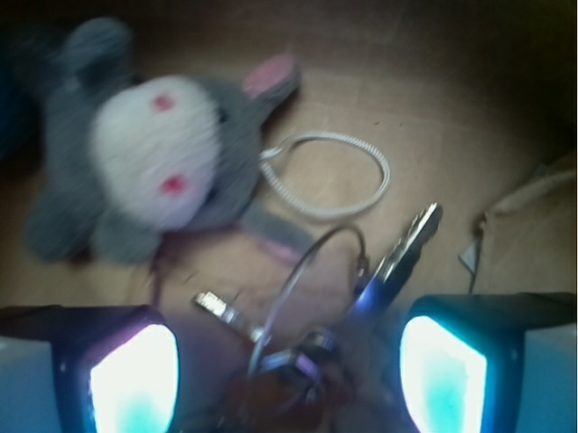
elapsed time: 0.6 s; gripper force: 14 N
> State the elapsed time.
0.6 s
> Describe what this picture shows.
A grey plush animal with a looped cord lies on a brown surface near some keys and metal items, with two glowing gripper fingers at the bottom edge.
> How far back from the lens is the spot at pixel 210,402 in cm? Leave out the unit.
9.0
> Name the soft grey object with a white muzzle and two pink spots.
a plush animal toy
